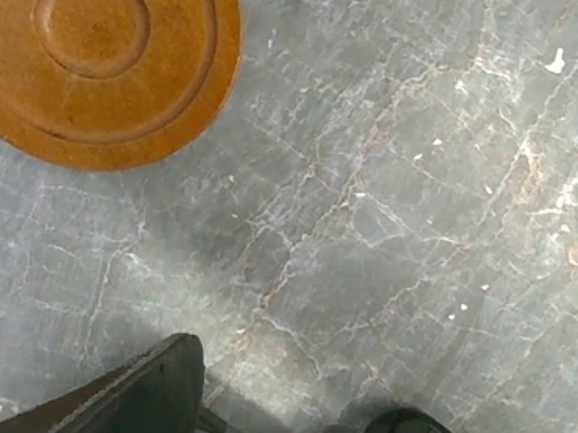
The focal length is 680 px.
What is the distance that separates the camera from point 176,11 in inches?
10.74

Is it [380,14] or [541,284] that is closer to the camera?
[380,14]

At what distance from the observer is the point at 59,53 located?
0.903 feet

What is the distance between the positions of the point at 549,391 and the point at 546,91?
0.482 feet

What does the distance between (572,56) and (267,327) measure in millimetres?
183

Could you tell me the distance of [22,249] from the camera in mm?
291

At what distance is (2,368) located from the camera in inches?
11.73

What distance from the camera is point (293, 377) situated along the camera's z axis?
0.307 m

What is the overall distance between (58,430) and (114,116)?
7.82 inches

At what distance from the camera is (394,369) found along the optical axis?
0.309 m

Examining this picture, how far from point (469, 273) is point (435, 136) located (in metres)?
0.065

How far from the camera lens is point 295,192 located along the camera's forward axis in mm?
294

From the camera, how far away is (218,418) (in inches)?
11.72

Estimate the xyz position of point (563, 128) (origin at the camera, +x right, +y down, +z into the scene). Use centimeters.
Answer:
(12.6, -4.1, 29.6)

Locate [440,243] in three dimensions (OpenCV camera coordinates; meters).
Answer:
(0.069, 0.012, 0.301)

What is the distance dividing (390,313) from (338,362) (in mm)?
32

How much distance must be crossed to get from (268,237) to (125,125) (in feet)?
0.237

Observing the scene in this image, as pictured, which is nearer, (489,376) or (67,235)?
(67,235)

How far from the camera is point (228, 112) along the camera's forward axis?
28.8 cm

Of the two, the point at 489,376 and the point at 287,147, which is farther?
the point at 489,376

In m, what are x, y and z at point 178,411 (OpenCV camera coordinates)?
(-0.021, 0.038, 0.135)
